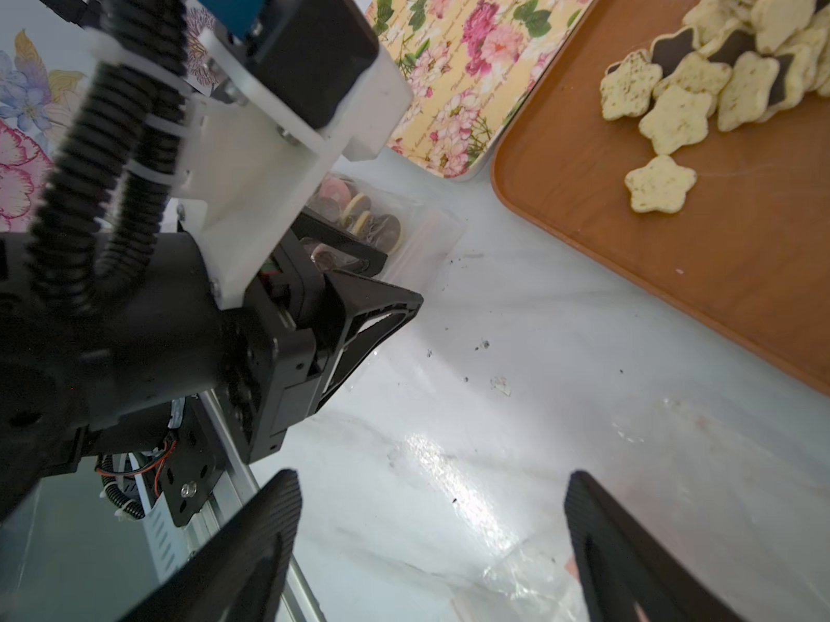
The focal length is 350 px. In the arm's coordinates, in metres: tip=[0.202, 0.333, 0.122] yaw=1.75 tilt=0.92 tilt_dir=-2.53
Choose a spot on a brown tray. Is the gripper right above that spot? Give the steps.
Brown tray: at (799, 260)
Going straight down, the gripper lands at: (532, 465)
Offset right in the picture ≈ 0.123 m
Offset up in the picture ≈ 0.082 m
Picture right, in the arm's axes = (cos(yaw), sin(yaw)) = (cos(1.75), sin(1.75)) = (-0.178, 0.984)
Picture up, in the arm's axes = (-sin(yaw), cos(yaw)) = (-0.984, -0.178)
Move = offset right · picture right + offset up · picture up = 0.123 · (-0.178, 0.984) + 0.082 · (-0.984, -0.178) = (-0.103, 0.106) m
New position = tip + move = (0.202, 0.333) + (-0.103, 0.106) = (0.099, 0.439) m
Distance to move = √((-0.103)² + 0.106²) = 0.148 m
Lined up (within 0.02 m)? 0.148 ≥ 0.02, so no
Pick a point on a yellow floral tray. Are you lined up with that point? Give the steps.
Yellow floral tray: at (473, 50)
Going straight down, the gripper lands at: (532, 465)
Offset right in the picture ≈ -0.020 m
Offset up in the picture ≈ 0.279 m
Picture right, in the arm's axes = (cos(yaw), sin(yaw)) = (cos(1.75), sin(1.75)) = (-0.178, 0.984)
Picture up, in the arm's axes = (-sin(yaw), cos(yaw)) = (-0.984, -0.178)
Move = offset right · picture right + offset up · picture up = -0.020 · (-0.178, 0.984) + 0.279 · (-0.984, -0.178) = (-0.271, -0.069) m
New position = tip + move = (0.202, 0.333) + (-0.271, -0.069) = (-0.069, 0.264) m
Distance to move = √((-0.271)² + (-0.069)²) = 0.280 m
Lined up (within 0.02 m)? 0.280 ≥ 0.02, so no
